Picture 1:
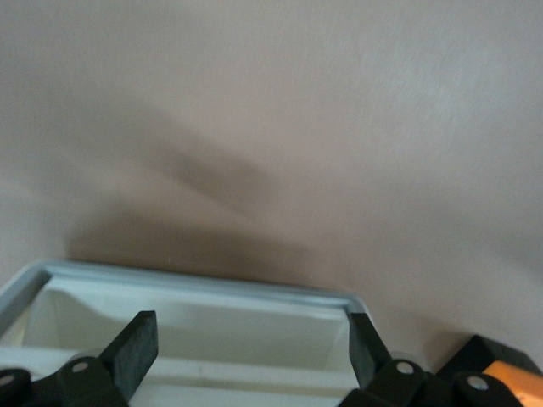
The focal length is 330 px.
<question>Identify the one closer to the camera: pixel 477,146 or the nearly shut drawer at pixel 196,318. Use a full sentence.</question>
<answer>Measured from the camera, the closer of pixel 477,146 and the nearly shut drawer at pixel 196,318 is pixel 477,146.</answer>
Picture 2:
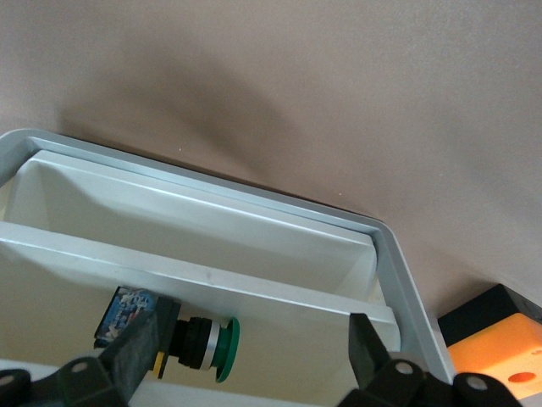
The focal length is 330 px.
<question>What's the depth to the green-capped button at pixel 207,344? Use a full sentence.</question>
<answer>The green-capped button at pixel 207,344 sits 19.0 cm from the camera.</answer>
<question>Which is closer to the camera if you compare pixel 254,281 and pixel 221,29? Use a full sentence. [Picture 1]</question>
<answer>Of pixel 254,281 and pixel 221,29, the camera is closer to pixel 221,29.</answer>
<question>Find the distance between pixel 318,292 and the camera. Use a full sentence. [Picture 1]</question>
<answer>Pixel 318,292 has a depth from the camera of 29.8 cm.</answer>
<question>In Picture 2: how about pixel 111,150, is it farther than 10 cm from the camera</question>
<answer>yes</answer>
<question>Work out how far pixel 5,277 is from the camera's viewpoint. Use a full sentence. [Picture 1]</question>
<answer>Relative to the camera, pixel 5,277 sits at a depth of 28.8 cm.</answer>
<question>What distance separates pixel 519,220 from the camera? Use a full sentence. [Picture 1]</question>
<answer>As far as I can tell, pixel 519,220 is 27.5 cm from the camera.</answer>
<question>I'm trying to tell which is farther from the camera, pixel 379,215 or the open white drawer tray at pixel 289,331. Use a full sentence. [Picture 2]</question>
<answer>Of pixel 379,215 and the open white drawer tray at pixel 289,331, the one sitting further away is pixel 379,215.</answer>
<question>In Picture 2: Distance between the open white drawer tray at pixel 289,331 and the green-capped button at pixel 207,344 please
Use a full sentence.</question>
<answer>The distance of the open white drawer tray at pixel 289,331 from the green-capped button at pixel 207,344 is about 5.5 cm.</answer>
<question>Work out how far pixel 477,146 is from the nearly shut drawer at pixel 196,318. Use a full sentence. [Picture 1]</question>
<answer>A straight line from pixel 477,146 to the nearly shut drawer at pixel 196,318 would be 26.5 cm long.</answer>
